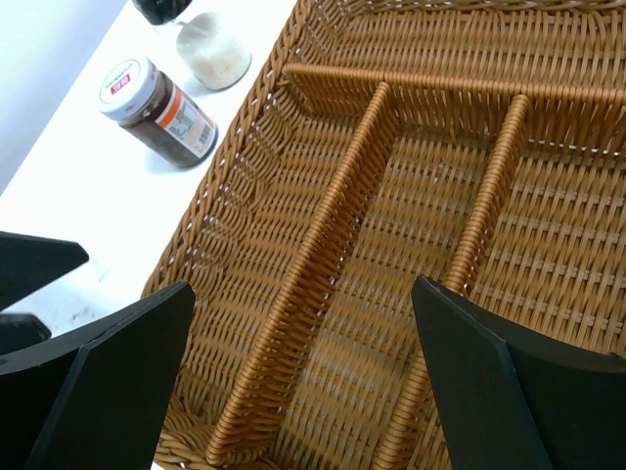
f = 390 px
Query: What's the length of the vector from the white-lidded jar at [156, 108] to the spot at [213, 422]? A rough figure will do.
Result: 25 cm.
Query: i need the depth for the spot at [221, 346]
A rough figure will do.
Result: 29 cm.
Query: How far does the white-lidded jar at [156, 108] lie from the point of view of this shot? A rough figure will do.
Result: 33 cm.
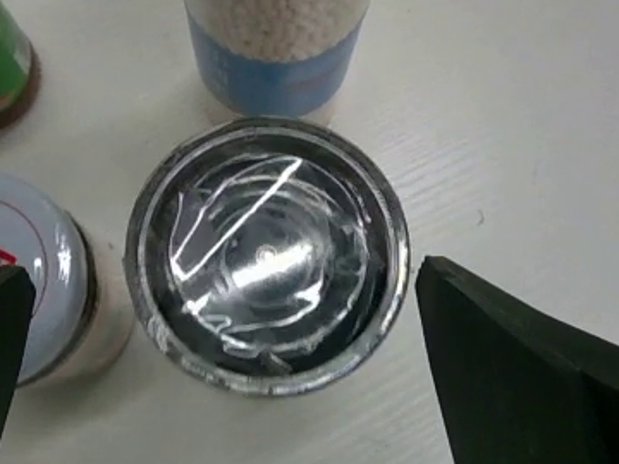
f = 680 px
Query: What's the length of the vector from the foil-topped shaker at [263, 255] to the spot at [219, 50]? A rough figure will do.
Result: 9 cm.
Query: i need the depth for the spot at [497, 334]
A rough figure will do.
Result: 11 cm.
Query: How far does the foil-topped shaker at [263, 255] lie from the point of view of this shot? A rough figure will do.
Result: 15 cm.
